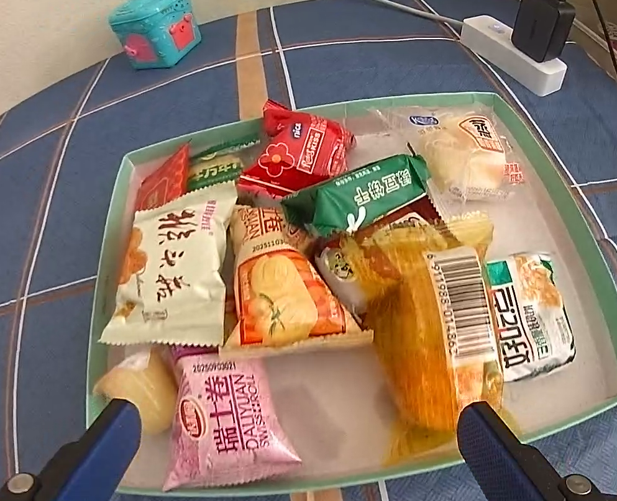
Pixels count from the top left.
### Is it the cream pack at pixel 171,275 or the red pack at pixel 299,154 that's closer to the camera?
The cream pack.

### Could you estimate how far the barcode at pixel 471,306 is from the camera? (in inches)
Approx. 5.7 inches.

### I need to know which of the pink swiss-roll pack at pixel 227,418 and the shallow green-rimmed tray at pixel 571,267 is farther from the camera.
The shallow green-rimmed tray.

### Is it more than 3 inches from the camera to the jelly cup at pixel 140,387?
Yes.

### Please tell me whether the green pack at pixel 364,192 or point 444,99 is farther from the camera.
Point 444,99.

### Estimate how far from the lens point 158,81 is. (in inches)
Approx. 14.5 inches.

### Does the camera see point 522,467 from a shorter distance than point 31,409?
Yes.

